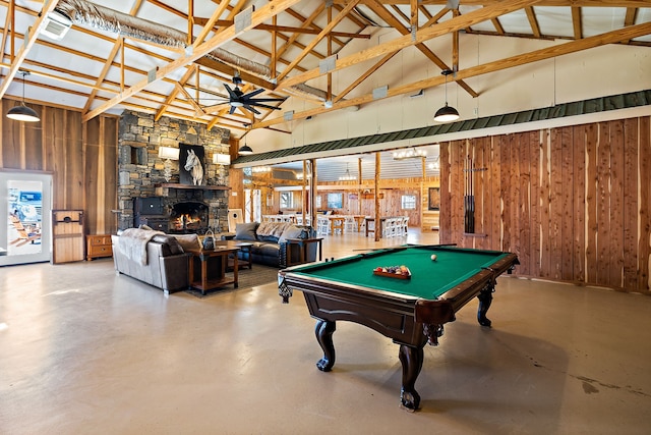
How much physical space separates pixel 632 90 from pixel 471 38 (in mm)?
3034

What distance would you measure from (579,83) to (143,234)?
7.87m

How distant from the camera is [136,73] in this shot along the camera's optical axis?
7.54m

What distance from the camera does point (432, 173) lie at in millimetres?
15492

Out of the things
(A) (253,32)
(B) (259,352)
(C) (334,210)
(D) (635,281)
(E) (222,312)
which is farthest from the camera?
(C) (334,210)

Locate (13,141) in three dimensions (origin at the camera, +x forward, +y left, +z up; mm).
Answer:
(7410, 7105, 1739)

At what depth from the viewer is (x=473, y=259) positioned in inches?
139

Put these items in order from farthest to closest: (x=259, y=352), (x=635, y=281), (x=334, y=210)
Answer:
1. (x=334, y=210)
2. (x=635, y=281)
3. (x=259, y=352)

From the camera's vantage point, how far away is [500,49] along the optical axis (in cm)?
649

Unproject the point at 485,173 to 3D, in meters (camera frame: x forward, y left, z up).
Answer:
(6.52, -3.21, 0.88)

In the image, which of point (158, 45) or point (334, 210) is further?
point (334, 210)

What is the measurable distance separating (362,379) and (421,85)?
521 centimetres

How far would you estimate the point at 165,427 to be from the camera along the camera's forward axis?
2.01 meters

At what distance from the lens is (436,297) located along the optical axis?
2.01m

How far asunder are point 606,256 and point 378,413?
5400 millimetres

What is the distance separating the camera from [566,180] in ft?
18.7

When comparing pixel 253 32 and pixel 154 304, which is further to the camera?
pixel 253 32

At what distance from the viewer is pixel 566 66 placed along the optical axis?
18.8 ft

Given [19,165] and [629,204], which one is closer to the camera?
[629,204]

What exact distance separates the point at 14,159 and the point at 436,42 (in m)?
9.95

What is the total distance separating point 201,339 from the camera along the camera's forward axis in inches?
131

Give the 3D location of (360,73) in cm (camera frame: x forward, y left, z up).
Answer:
(870, -94, 384)

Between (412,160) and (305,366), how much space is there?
13.4 metres
